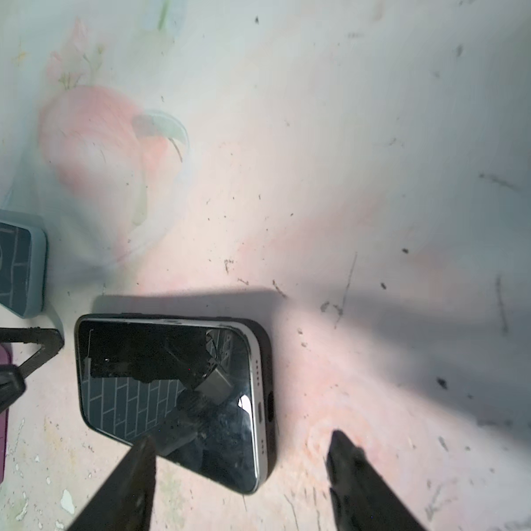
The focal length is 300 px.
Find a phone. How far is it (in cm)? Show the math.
Location: (175, 377)
Edges: (171, 460), (177, 317)
Size in the image = √((177 − 171)² + (460 − 317)²) = 143 px
Actual size ≈ 7.0 cm
Distance from the camera = focal length × actual size / size in the image = 300 × 7.0 / 143 = 14.7 cm
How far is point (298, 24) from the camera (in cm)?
13.2
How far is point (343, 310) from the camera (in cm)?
12.3
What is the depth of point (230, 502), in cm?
15.7
